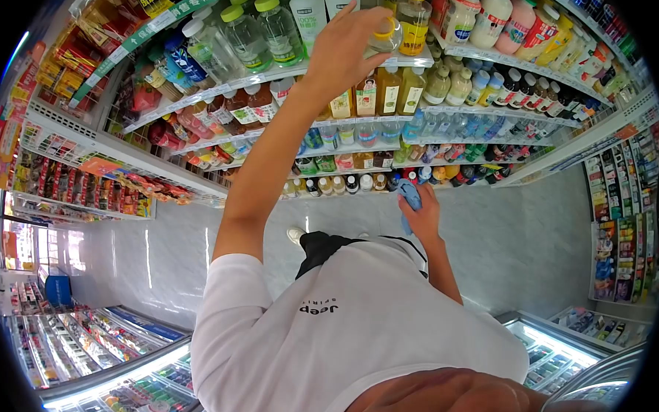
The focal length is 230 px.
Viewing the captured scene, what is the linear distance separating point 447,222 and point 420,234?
4.276 feet

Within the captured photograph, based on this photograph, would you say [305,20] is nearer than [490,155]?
Yes

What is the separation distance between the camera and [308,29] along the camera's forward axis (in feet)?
1.003

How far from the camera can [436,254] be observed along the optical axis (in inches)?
18.00

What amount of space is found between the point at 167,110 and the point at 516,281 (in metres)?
2.260

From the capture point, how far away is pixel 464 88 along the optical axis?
47.1cm

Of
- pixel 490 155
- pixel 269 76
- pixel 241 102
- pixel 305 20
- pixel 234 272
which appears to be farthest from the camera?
pixel 490 155

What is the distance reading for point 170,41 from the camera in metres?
0.276

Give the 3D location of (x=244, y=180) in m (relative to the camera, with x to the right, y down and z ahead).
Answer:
(-0.123, -0.037, 0.313)

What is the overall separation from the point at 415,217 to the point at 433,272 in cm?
13.4

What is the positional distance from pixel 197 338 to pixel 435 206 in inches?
19.66

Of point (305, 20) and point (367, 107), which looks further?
point (367, 107)

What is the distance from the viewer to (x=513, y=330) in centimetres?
99.7

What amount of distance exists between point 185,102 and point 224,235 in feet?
1.257

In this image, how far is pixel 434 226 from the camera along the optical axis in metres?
0.469

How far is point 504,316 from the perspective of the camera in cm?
133.7

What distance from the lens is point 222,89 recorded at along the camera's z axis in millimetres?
423

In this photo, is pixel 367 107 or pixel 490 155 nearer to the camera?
pixel 367 107

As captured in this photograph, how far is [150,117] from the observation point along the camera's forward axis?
0.451 meters

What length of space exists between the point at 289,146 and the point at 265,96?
300mm

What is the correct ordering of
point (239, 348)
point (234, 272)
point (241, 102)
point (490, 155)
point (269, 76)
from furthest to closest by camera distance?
point (490, 155) → point (241, 102) → point (269, 76) → point (234, 272) → point (239, 348)

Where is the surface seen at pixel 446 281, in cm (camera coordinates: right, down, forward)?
(26.2, 16.9, 44.1)

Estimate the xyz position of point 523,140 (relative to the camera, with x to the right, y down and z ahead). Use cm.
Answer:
(90.3, -30.4, 73.0)
